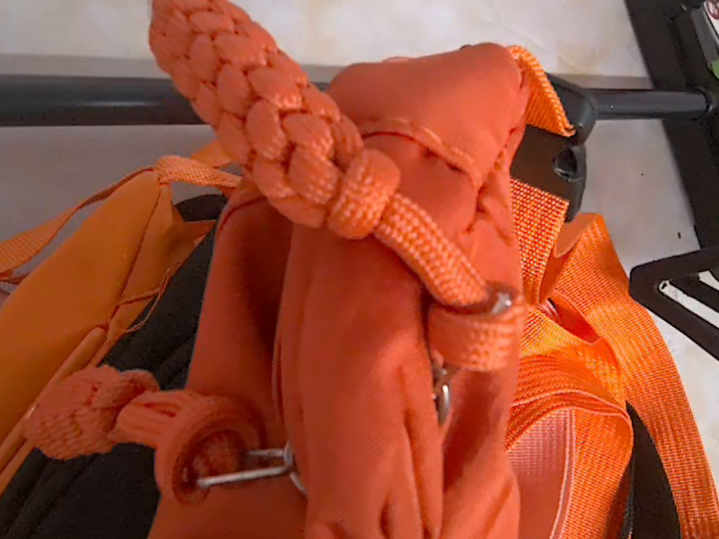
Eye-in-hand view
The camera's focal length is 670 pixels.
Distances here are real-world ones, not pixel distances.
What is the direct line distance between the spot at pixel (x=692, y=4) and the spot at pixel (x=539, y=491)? 35.8 cm
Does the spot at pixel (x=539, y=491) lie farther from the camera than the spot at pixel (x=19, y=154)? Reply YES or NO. YES
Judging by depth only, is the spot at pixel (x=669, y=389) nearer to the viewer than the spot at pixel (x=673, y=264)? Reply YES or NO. NO
